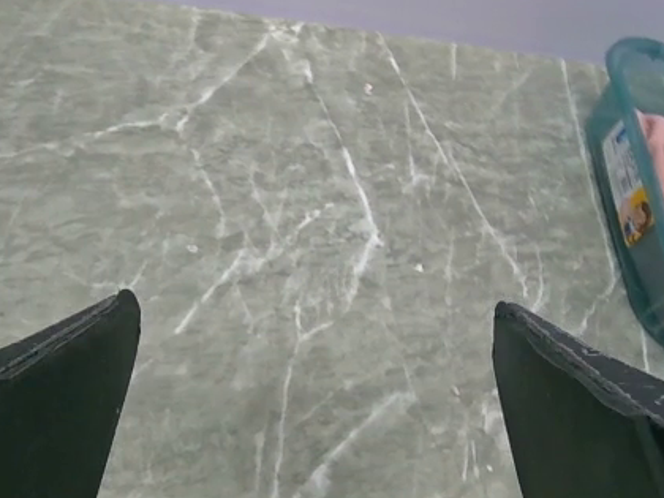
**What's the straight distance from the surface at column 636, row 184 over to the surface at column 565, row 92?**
The vector from the surface at column 636, row 184 to the surface at column 565, row 92 has a length of 212 millimetres.

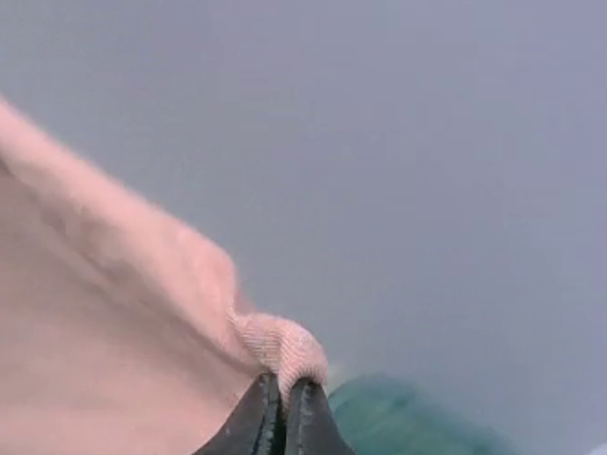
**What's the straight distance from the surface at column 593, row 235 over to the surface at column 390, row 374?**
The vector from the surface at column 593, row 235 to the surface at column 390, row 374 has a length of 292 millimetres.

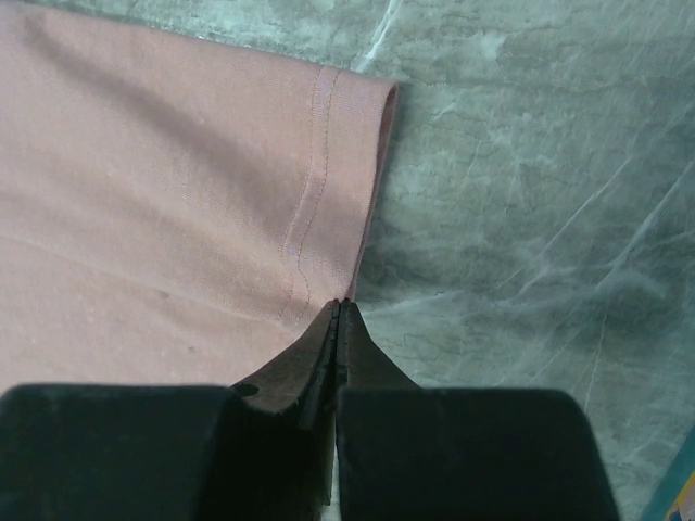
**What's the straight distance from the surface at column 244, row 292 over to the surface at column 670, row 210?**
The vector from the surface at column 244, row 292 to the surface at column 670, row 210 has a length of 168 millimetres.

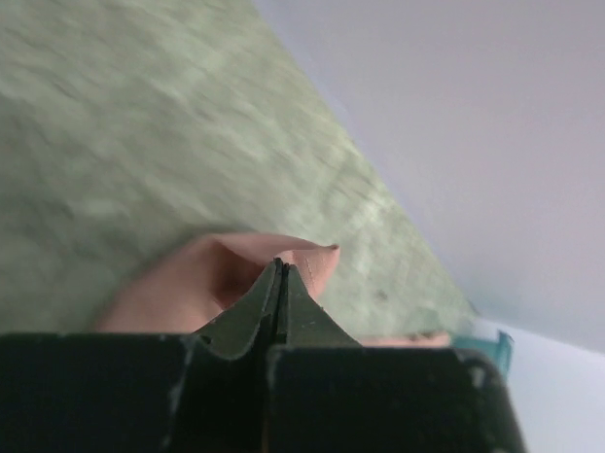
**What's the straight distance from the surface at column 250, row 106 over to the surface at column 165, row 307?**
The vector from the surface at column 250, row 106 to the surface at column 165, row 307 has a length of 107 millimetres.

